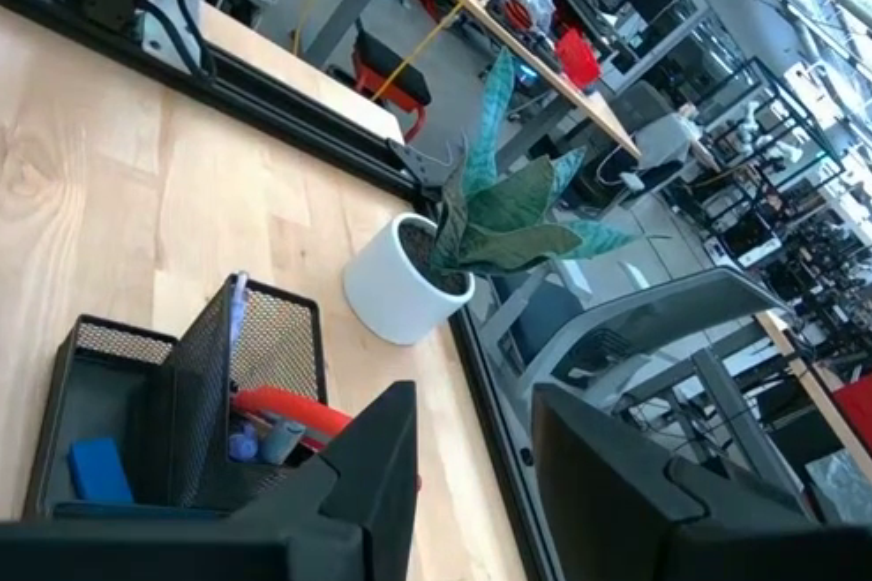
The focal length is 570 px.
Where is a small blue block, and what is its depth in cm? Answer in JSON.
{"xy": [101, 482], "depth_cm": 27.5}
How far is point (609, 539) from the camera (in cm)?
7.1
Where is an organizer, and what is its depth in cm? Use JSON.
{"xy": [143, 384], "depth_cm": 32.3}
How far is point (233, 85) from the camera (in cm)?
54.0
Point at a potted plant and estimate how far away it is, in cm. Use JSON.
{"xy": [496, 235], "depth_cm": 40.7}
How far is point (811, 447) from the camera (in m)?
3.187
